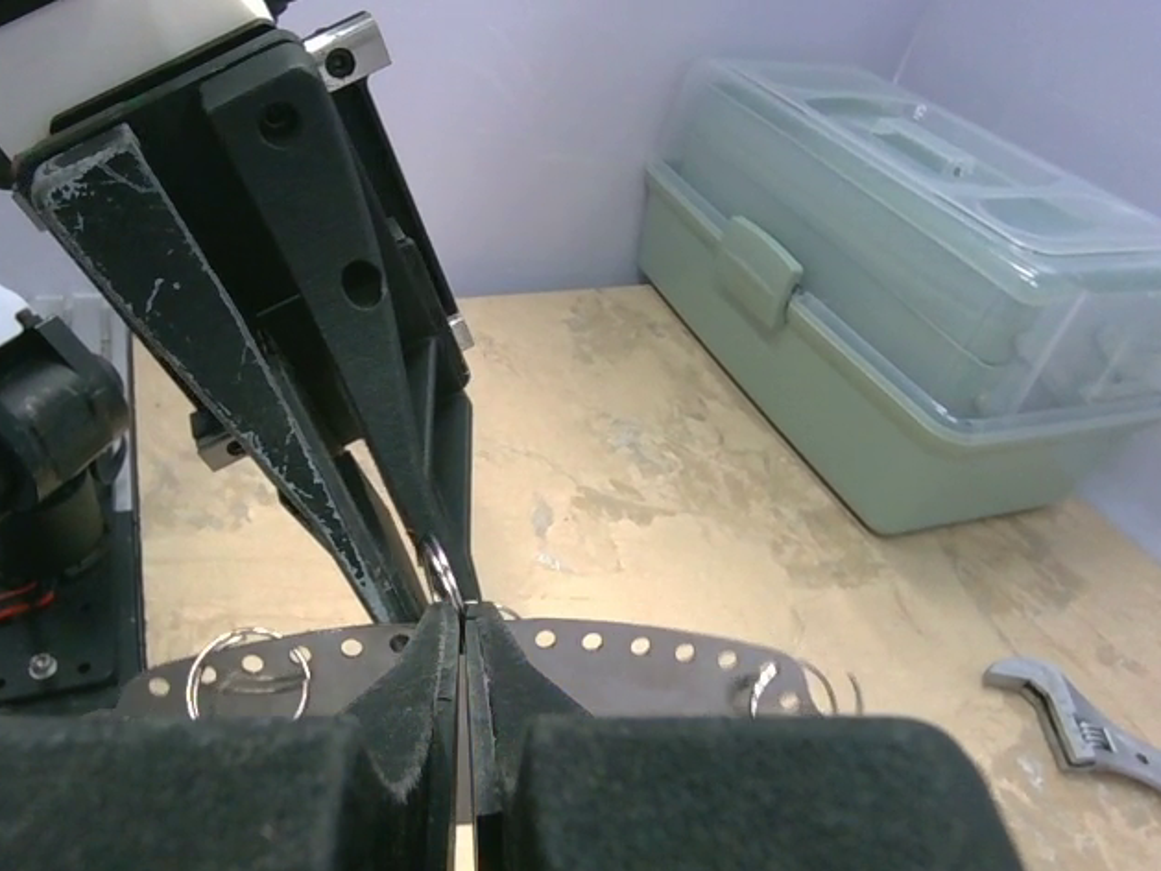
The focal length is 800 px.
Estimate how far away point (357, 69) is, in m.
0.161
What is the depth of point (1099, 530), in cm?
61.4
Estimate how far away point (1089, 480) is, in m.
0.645
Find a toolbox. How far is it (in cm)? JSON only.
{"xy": [951, 312], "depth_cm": 48.9}
